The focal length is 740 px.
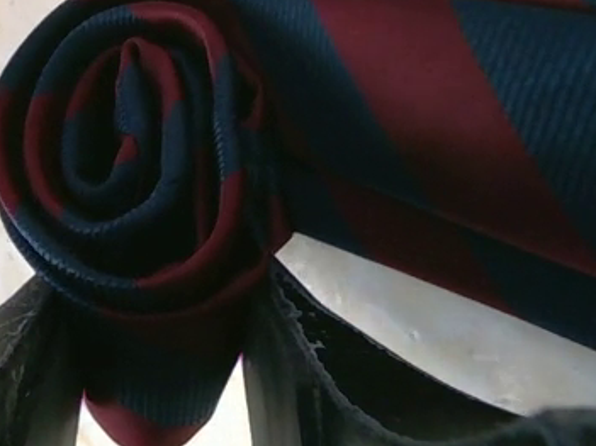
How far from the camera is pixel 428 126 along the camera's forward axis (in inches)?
4.59

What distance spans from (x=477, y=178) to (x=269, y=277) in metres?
0.04

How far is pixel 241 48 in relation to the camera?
136mm

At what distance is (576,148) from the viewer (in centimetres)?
10.4

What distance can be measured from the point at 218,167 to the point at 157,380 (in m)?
0.04

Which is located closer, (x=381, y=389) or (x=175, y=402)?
(x=381, y=389)

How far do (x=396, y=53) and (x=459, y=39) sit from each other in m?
0.01

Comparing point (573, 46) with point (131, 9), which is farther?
point (131, 9)

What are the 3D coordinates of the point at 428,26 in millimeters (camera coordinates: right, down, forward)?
(19, -30, 113)

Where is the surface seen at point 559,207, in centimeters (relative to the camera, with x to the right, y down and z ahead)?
(3.6, -0.3, 11.0)

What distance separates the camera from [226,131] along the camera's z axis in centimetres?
12.1

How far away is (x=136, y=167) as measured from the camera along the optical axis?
0.414 ft

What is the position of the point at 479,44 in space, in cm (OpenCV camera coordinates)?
(2.6, -2.6, 10.8)

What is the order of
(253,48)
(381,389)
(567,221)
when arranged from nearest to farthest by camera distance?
1. (381,389)
2. (567,221)
3. (253,48)

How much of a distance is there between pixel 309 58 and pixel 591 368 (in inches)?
2.68

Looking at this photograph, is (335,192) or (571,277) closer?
(571,277)

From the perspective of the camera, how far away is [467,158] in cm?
11.5

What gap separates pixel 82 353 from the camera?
127mm

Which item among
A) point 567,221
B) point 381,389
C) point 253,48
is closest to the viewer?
point 381,389

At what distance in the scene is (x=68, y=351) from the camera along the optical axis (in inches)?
4.44

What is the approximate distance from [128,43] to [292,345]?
0.07m

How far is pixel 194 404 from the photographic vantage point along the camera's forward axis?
13.7cm

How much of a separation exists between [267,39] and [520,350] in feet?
0.23
